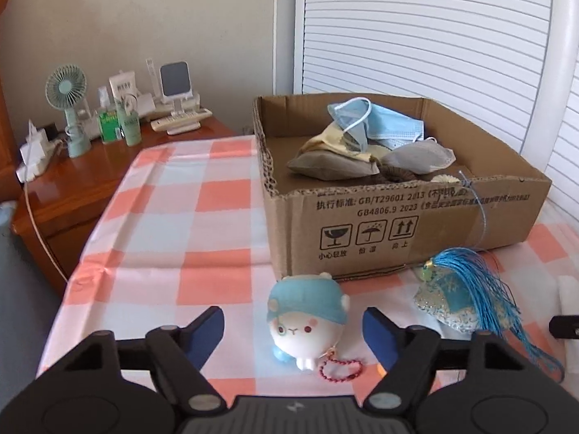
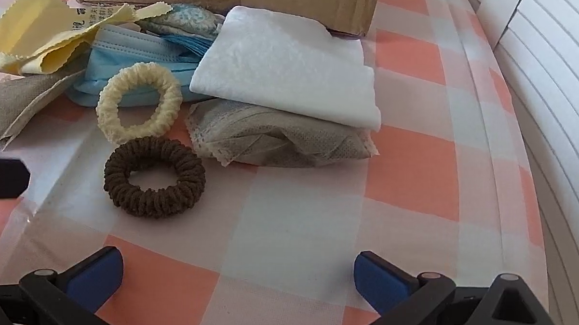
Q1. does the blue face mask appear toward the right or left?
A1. left

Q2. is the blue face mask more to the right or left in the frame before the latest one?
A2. right

